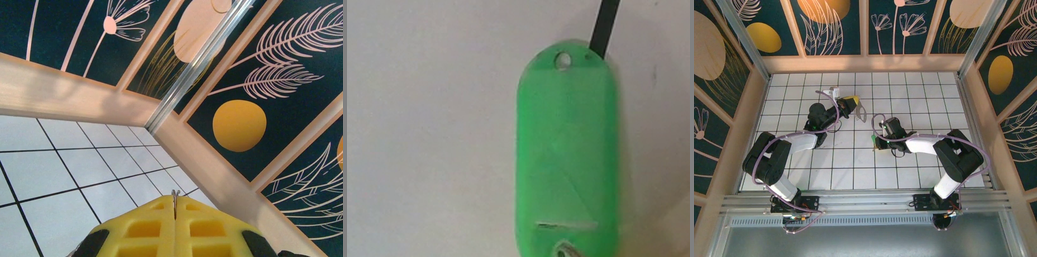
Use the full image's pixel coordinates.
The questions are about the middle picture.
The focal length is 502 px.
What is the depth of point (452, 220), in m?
0.114
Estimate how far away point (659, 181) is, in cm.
9.6
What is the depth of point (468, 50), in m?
0.115
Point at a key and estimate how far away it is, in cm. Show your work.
Location: (565, 158)
Edges: (568, 41), (568, 241)
Apparent size = 241 - 41 = 200 px
True size ~ 4.1 cm
Depth = focal length * true size / apparent size = 502 * 4.1 / 200 = 10.3 cm
